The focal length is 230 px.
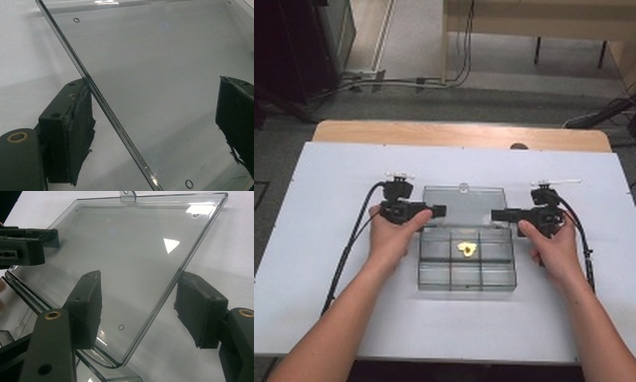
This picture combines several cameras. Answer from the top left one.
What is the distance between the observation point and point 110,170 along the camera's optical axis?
109mm

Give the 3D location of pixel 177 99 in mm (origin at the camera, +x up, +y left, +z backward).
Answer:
(-3, -33, -145)

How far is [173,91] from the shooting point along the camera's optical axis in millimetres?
146

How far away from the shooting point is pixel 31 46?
11.3 centimetres

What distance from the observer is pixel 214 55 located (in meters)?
0.18

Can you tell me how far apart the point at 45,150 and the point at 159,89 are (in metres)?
0.09

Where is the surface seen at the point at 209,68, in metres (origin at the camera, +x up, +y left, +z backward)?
(0.021, -0.064, -0.172)

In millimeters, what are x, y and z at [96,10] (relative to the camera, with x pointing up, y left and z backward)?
(52, 19, -140)

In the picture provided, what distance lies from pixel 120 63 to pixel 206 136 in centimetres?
7.2

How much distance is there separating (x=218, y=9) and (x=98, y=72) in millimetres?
149

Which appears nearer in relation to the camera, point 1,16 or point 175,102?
point 1,16

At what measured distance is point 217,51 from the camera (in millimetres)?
184

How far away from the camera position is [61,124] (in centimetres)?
6.2

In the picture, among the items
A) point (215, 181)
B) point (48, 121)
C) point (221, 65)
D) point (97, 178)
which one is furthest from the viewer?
point (221, 65)

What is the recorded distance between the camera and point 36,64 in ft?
0.36

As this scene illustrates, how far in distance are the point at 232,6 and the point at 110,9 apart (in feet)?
0.48

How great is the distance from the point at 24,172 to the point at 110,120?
2.19 inches

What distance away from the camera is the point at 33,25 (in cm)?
11.7

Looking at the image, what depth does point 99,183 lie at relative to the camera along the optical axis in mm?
105

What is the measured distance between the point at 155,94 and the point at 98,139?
47mm

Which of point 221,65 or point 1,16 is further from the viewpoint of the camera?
point 221,65

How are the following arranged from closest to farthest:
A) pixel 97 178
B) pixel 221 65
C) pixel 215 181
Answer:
pixel 97 178 → pixel 215 181 → pixel 221 65

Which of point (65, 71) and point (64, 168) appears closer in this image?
point (64, 168)
